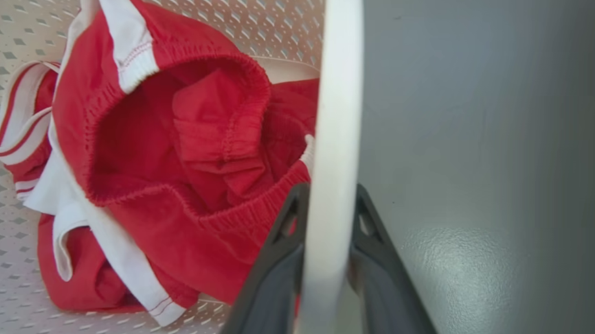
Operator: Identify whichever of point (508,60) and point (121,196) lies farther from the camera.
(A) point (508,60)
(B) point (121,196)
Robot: (A)
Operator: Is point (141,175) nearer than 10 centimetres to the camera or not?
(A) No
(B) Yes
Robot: (A)
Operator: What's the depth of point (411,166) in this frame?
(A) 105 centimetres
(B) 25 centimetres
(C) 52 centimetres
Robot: (B)
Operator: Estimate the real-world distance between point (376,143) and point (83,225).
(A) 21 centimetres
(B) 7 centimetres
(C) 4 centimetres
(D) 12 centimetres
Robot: (A)
